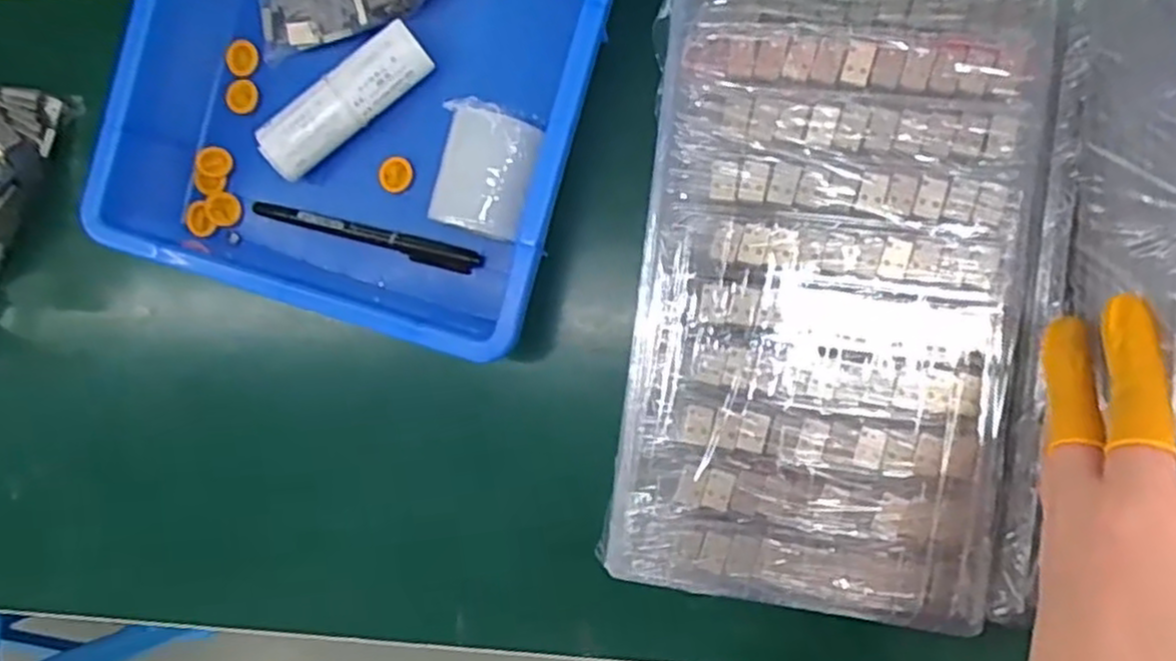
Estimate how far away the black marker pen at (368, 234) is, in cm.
44.4
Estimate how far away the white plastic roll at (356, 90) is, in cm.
43.6
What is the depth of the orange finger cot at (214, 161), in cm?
45.6
